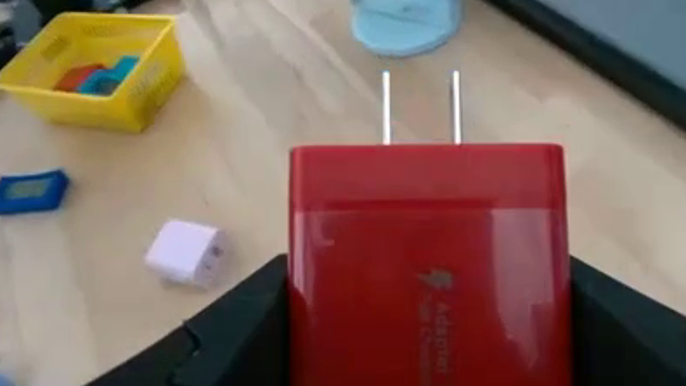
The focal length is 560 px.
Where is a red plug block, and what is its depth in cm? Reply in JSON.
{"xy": [428, 291], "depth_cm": 8.6}
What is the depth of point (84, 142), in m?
0.535
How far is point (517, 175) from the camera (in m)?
0.089
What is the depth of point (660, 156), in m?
0.394
